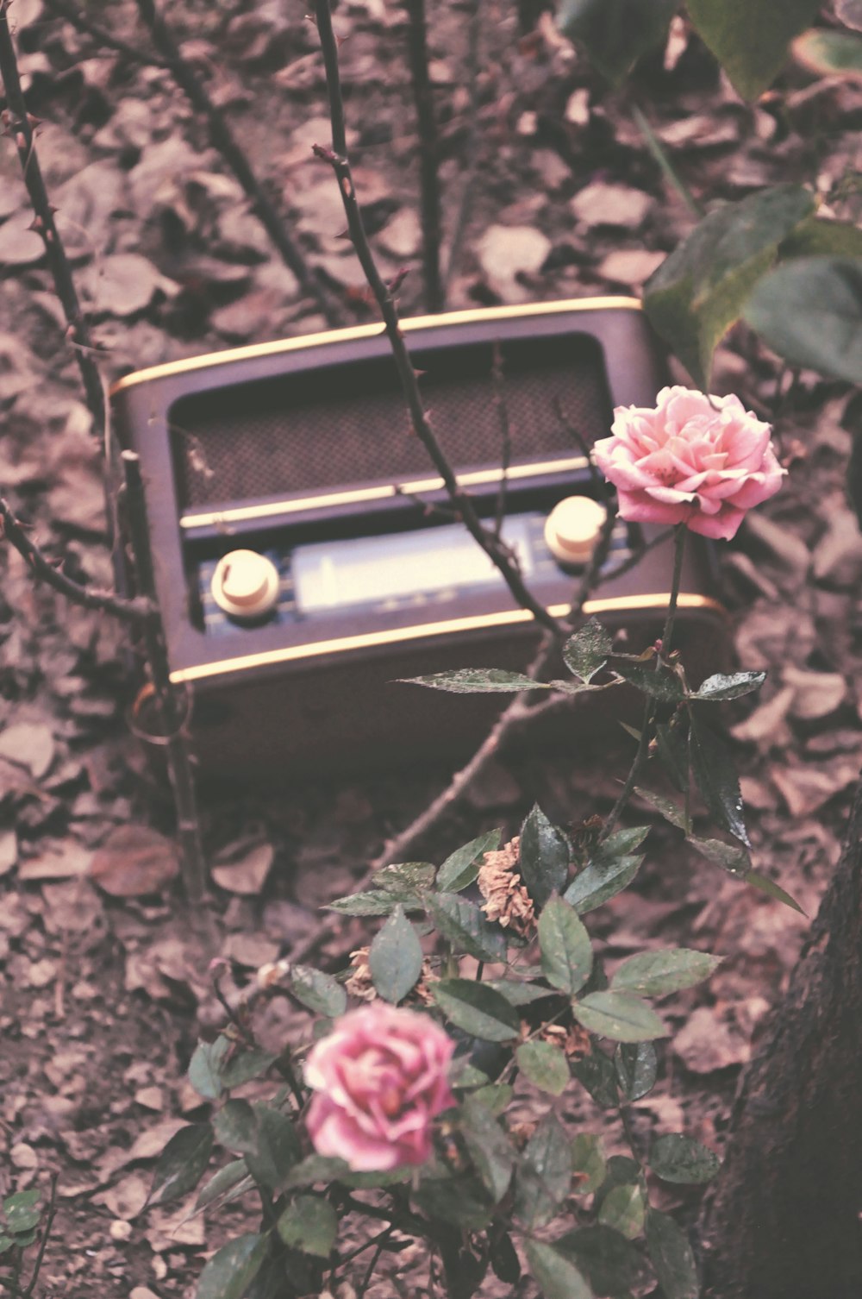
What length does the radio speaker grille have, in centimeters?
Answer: 23.4 cm
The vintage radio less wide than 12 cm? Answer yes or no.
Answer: no
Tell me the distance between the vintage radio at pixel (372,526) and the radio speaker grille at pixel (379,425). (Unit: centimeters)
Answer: 5.7 cm
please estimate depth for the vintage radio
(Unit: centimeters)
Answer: 99.4 cm
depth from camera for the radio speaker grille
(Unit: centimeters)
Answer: 100.5 cm
